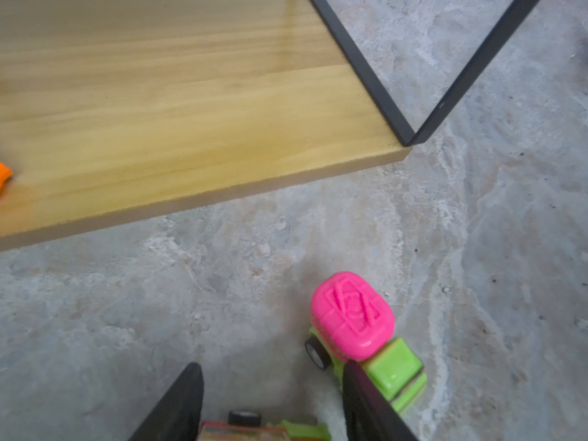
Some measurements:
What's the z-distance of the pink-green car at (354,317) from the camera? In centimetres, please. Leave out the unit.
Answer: 9.5
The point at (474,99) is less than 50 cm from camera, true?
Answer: yes
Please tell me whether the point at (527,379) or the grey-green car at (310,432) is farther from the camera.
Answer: point at (527,379)
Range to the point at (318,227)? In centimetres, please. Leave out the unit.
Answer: 14.8
